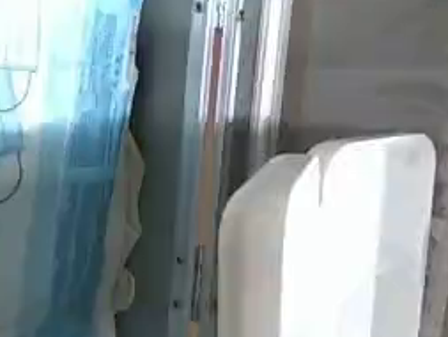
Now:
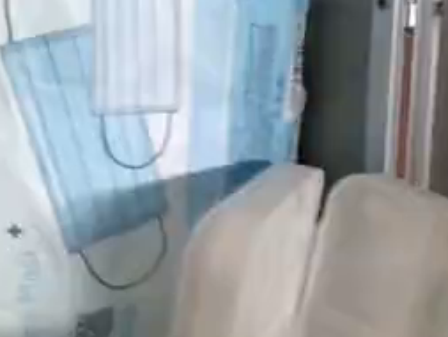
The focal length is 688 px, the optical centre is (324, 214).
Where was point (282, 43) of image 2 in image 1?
[120, 29]
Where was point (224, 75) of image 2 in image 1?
[73, 49]
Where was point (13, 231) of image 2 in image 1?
out of view
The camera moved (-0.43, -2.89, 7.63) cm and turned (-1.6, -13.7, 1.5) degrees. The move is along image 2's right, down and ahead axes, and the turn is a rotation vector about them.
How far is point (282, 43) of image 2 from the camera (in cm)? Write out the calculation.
Same point in image 1: (120, 29)
Lens distortion: small
Corrected for the turn = (120, 29) rotated by (1.6, 13.7, -1.5) degrees = (284, 19)
Parallax in y = 19 - 43 = -24 px
Pixels from centre = 19 - 214 = -195 px
Depth = (focal length * move down - pixels from centre * move ahead) / parallax = (688 * (-2.89) - (-195) * 7.63) / (-24) = (-1988.32 - (-1487.85)) / (-24) = -500.47 / (-24) = 20.9 cm
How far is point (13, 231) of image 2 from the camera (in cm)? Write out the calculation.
Same point in image 1: out of view, so can't triangulate
Estimated depth: about 17.0 cm
